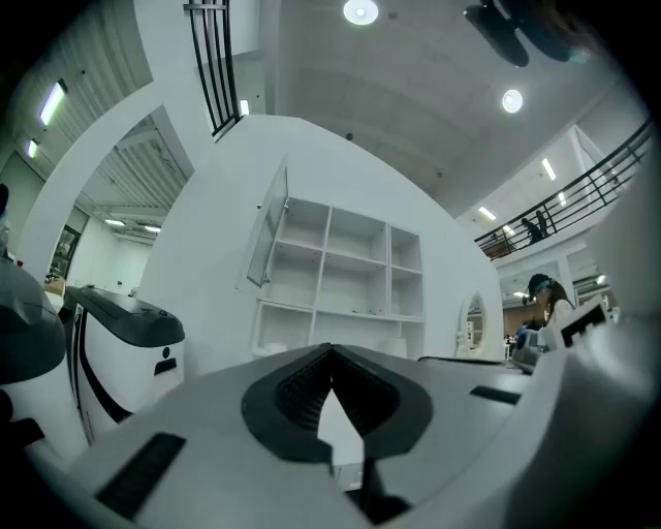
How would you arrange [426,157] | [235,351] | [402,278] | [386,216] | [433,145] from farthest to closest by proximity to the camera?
1. [426,157]
2. [433,145]
3. [386,216]
4. [402,278]
5. [235,351]

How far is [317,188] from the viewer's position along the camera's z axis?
4.353 ft

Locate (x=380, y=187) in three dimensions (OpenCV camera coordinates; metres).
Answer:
(0.532, -0.848, 1.537)

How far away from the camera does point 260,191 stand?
1187 millimetres

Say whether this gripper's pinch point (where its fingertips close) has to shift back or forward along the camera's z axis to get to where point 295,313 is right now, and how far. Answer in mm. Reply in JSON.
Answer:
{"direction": "forward", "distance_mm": 842}

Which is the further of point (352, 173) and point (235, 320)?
point (352, 173)

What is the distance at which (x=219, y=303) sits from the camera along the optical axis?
900 millimetres

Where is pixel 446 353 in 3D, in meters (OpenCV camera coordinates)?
(1.058, 0.808, 1.124)

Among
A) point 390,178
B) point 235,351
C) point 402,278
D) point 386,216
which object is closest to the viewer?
point 235,351

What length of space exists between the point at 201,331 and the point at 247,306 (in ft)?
1.21

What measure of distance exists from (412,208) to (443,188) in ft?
12.73

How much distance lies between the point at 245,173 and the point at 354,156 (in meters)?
1.24

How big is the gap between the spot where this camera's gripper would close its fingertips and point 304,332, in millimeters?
917

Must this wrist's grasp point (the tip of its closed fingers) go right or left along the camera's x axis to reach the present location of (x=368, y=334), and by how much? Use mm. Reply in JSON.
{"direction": "right", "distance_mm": 252}

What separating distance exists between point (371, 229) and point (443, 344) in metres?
1.22

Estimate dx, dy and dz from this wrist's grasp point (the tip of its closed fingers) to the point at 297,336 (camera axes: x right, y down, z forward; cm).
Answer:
(-21.6, 38.7, 80.5)

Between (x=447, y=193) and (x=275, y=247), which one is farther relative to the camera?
(x=447, y=193)

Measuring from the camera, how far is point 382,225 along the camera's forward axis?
1.07 meters

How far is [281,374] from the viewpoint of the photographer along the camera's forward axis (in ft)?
0.21

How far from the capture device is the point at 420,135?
2816mm

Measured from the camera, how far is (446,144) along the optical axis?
9.041 ft

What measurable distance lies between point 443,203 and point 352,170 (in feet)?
14.60

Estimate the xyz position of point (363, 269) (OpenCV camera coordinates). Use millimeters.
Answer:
(218, 22, 1051)

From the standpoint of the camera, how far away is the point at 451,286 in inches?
53.70

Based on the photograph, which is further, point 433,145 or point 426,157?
point 426,157

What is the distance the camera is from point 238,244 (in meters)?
1.03

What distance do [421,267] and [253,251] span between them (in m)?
1.04
